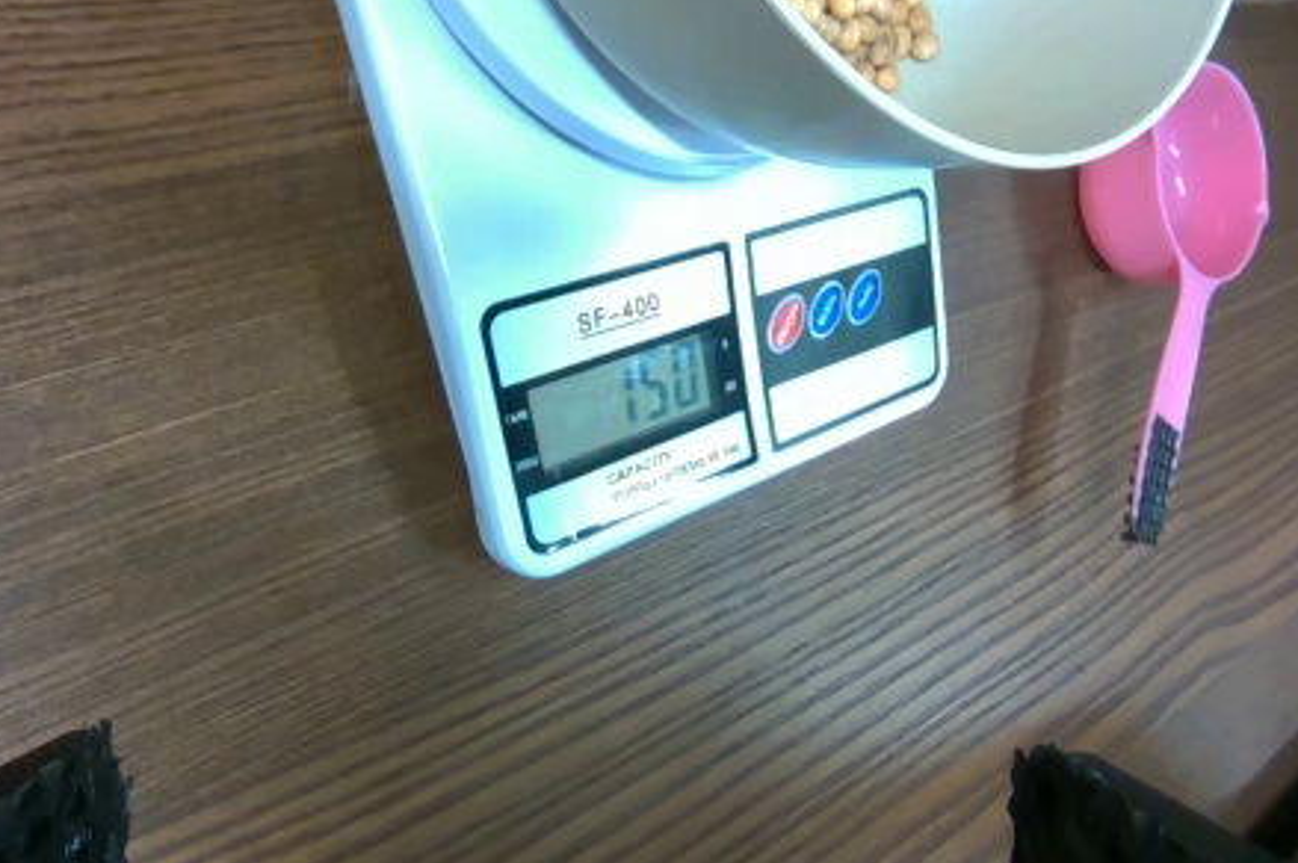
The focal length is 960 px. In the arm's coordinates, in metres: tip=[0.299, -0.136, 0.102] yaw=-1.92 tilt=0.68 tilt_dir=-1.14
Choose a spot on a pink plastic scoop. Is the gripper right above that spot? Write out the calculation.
Pink plastic scoop: pixel (1172, 196)
Going straight down, the gripper lands at: (304, 612)
Offset right in the image ≈ 0.289 m
Offset up in the image ≈ 0.123 m
Image right, in the arm's axes = (cos(yaw), sin(yaw)) = (cos(-1.92), sin(-1.92)) = (-0.342, -0.940)
Image up, in the arm's axes = (-sin(yaw), cos(yaw)) = (0.940, -0.342)
Move = offset right × image right + offset up × image up = 0.289 × (-0.342, -0.940) + 0.123 × (0.940, -0.342) = (0.017, -0.314) m
Goal = tip + move = (0.299, -0.136) + (0.017, -0.314) = (0.316, -0.450) m
Length of the move = √(0.017² + (-0.314)²) = 0.314 m
Lined up (within 0.02 m)? 0.314 ≥ 0.02, so no
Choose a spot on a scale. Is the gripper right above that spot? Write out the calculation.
Scale: pixel (687, 299)
Going straight down, the gripper lands at: (304, 612)
Offset right in the image ≈ 0.080 m
Offset up in the image ≈ 0.069 m
Image right, in the arm's axes = (cos(yaw), sin(yaw)) = (cos(-1.92), sin(-1.92)) = (-0.342, -0.940)
Image up, in the arm's axes = (-sin(yaw), cos(yaw)) = (0.940, -0.342)
Move = offset right × image right + offset up × image up = 0.080 × (-0.342, -0.940) + 0.069 × (0.940, -0.342) = (0.037, -0.099) m
Goal = tip + move = (0.299, -0.136) + (0.037, -0.099) = (0.336, -0.235) m
Length of the move = √(0.037² + (-0.099)²) = 0.106 m
Lined up (within 0.02 m)? 0.106 ≥ 0.02, so no
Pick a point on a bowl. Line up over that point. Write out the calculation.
Bowl: pixel (1080, 4)
Going straight down, the gripper lands at: (304, 612)
Offset right in the image ≈ 0.141 m
Offset up in the image ≈ 0.129 m
Image right, in the arm's axes = (cos(yaw), sin(yaw)) = (cos(-1.92), sin(-1.92)) = (-0.342, -0.940)
Image up, in the arm's axes = (-sin(yaw), cos(yaw)) = (0.940, -0.342)
Move = offset right × image right + offset up × image up = 0.141 × (-0.342, -0.940) + 0.129 × (0.940, -0.342) = (0.073, -0.177) m
Goal = tip + move = (0.299, -0.136) + (0.073, -0.177) = (0.372, -0.313) m
Length of the move = √(0.073² + (-0.177)²) = 0.191 m
Already lined up (within 0.02 m)? 0.191 ≥ 0.02, so no
